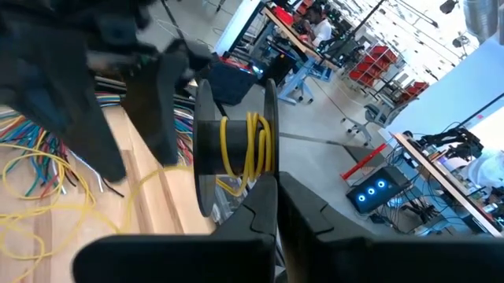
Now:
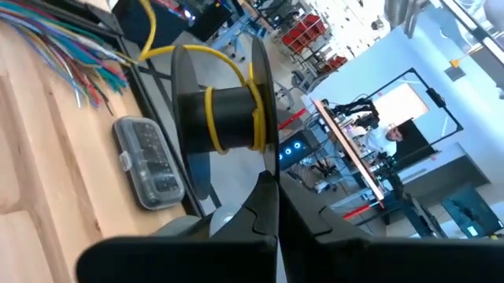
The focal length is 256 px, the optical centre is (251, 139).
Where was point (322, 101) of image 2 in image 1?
[404, 133]
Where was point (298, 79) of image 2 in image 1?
[373, 113]
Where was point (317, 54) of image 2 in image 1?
[391, 84]
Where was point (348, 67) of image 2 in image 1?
[430, 93]
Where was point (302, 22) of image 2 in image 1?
[368, 55]
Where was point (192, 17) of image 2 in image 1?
[260, 71]
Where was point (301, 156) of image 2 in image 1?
[387, 196]
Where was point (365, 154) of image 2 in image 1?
[472, 190]
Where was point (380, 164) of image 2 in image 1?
[499, 202]
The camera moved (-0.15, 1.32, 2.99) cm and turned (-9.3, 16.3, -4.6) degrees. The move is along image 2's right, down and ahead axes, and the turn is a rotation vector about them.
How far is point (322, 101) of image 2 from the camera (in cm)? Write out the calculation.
Match in image 1: (404, 133)
Lens distortion: small
Without the rotation = (404, 133) rotated by (9.3, -16.3, 4.6) degrees = (320, 102)
Disparity in x = 320 − 322 = -2 px, too small to triangulate
Depth ≈ 309.6 cm
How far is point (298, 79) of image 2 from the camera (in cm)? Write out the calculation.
Match in image 1: (373, 113)
Lens distortion: small
Without the rotation = (373, 113) rotated by (9.3, -16.3, 4.6) degrees = (297, 81)
Disparity in y = 81 − 79 = 2 px, too small to triangulate
Depth ≈ 436.6 cm
